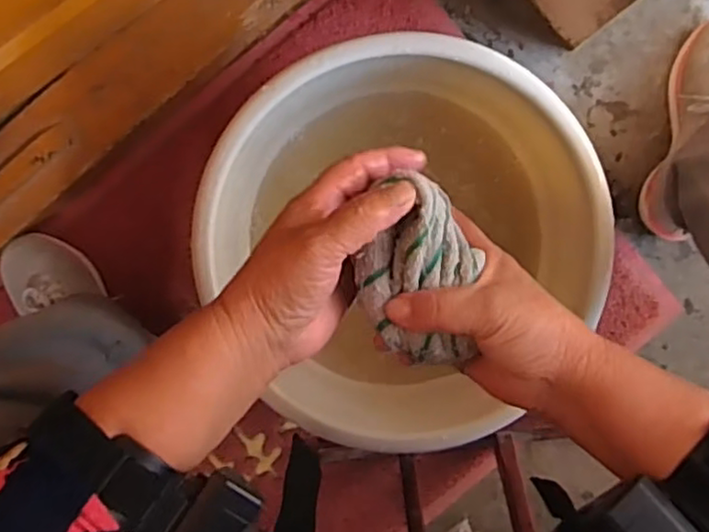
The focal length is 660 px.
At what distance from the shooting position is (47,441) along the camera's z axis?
0.30m

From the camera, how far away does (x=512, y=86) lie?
60.3cm

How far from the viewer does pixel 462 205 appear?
731mm

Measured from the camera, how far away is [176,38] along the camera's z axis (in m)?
0.70

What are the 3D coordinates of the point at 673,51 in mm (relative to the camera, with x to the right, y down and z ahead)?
(361, -242, 752)

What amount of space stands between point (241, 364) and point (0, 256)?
515 mm

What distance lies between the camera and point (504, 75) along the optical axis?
59.8 cm

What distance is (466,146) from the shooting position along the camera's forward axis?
0.72 meters

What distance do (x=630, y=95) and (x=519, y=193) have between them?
0.597ft

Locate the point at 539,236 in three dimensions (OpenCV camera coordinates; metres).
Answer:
(0.200, -0.032, 0.717)

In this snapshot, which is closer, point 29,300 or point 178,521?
point 178,521

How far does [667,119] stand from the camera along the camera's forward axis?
758mm

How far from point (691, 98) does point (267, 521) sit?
0.61 meters

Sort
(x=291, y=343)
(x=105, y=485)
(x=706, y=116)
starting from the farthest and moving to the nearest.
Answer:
(x=706, y=116) > (x=291, y=343) > (x=105, y=485)

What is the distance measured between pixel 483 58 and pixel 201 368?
40.3cm

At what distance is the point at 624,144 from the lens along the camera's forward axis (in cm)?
76.1

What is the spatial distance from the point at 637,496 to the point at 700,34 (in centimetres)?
60.4

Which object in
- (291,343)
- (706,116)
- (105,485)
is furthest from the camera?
(706,116)

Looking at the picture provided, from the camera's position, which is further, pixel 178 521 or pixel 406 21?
pixel 406 21

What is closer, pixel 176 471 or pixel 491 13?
pixel 176 471

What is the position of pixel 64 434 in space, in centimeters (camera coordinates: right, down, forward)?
(-13.2, 7.6, 30.2)

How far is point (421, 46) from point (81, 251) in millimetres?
440

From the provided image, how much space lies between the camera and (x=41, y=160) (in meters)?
0.70
